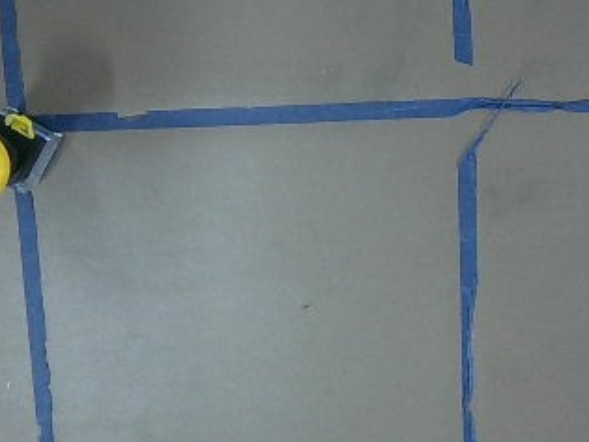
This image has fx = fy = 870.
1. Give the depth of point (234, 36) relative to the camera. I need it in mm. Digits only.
468
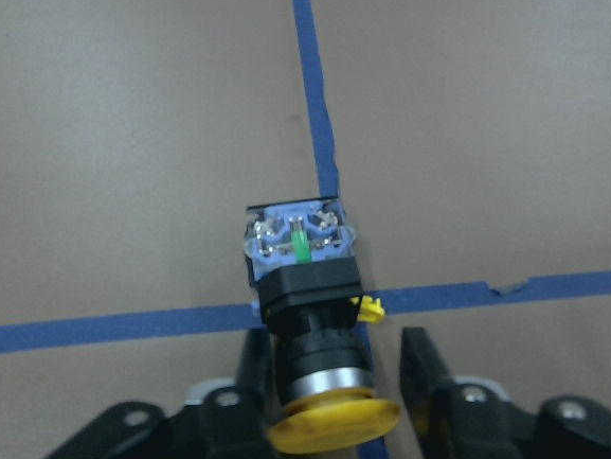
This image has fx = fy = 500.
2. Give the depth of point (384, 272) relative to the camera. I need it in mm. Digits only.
191
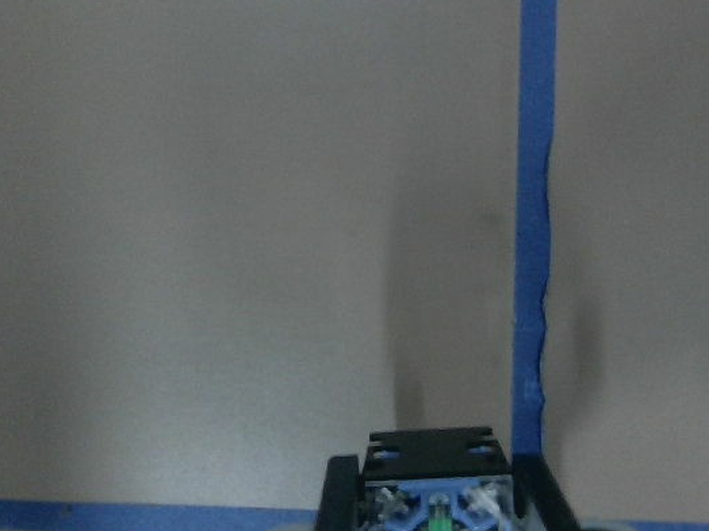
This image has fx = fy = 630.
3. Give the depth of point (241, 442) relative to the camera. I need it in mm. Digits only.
187
